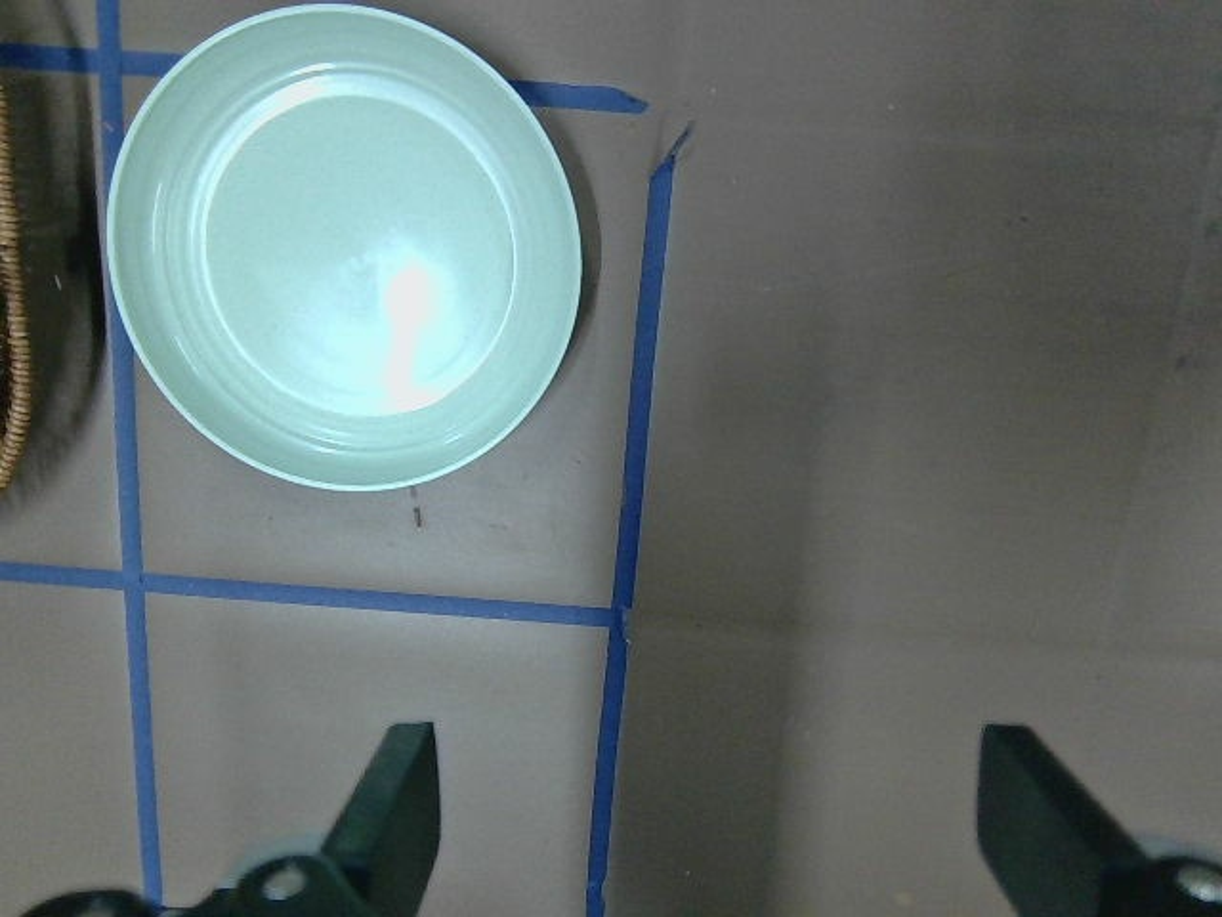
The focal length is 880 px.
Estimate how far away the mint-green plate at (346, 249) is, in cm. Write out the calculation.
Physical size: about 19.8 cm
Edges: (137, 350), (549, 145)
Size in the image = sqrt((549 - 137)^2 + (350 - 145)^2) = 460 px
Distance from the camera = focal length * physical size / size in the image = 880 * 19.8 / 460 = 37.9 cm
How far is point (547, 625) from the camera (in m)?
0.44
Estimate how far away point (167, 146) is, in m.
0.37
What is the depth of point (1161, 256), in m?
0.40
